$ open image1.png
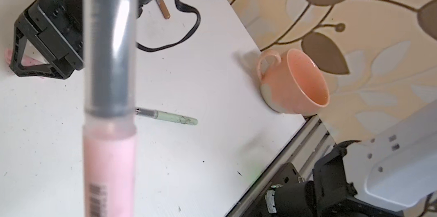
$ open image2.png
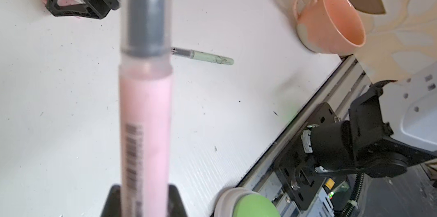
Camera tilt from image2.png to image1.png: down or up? up
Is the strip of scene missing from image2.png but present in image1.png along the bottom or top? top
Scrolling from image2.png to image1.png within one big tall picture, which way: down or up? up
